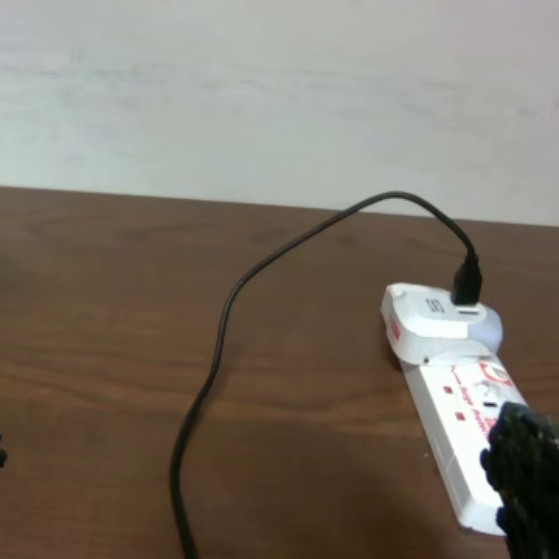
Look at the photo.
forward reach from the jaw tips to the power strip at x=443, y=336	0.20 m.
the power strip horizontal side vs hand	Right.
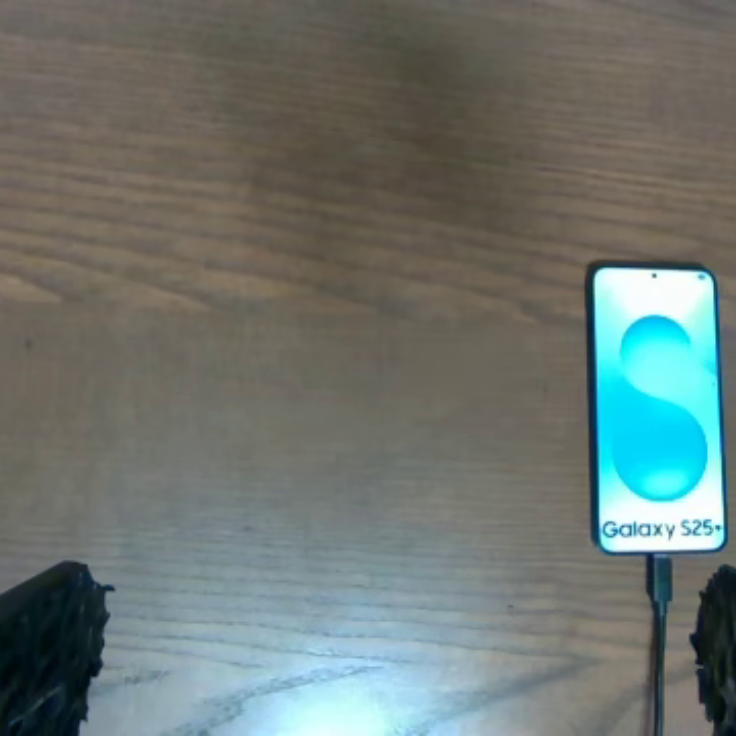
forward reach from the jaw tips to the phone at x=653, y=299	0.28 m.
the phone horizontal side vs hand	Right.
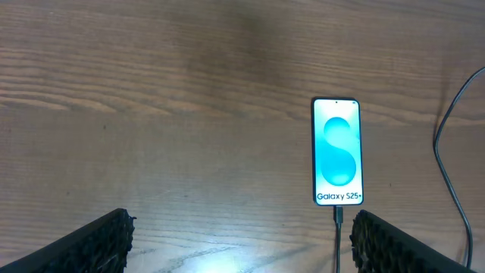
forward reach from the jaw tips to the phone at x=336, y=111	0.28 m.
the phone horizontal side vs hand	Right.
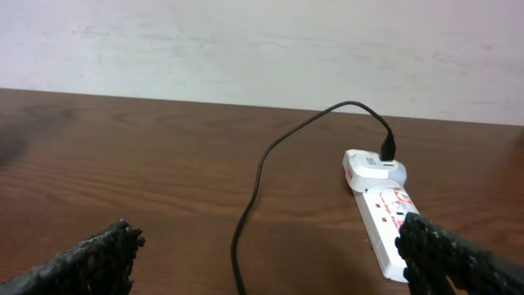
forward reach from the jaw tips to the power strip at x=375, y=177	0.20 m.
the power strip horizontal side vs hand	Right.
